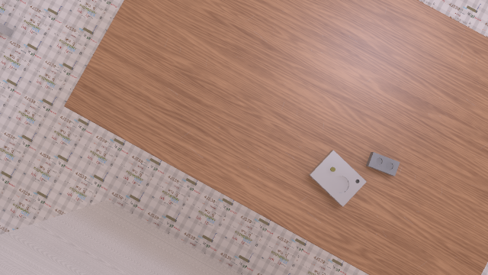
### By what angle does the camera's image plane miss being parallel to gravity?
88 deg

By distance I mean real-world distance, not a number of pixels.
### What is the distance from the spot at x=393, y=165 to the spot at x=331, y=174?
6 inches

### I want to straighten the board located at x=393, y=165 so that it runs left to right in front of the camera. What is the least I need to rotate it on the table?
21 deg

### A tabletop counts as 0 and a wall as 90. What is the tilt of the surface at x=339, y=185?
0 deg

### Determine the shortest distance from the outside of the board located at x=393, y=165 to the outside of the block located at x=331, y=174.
1 inch

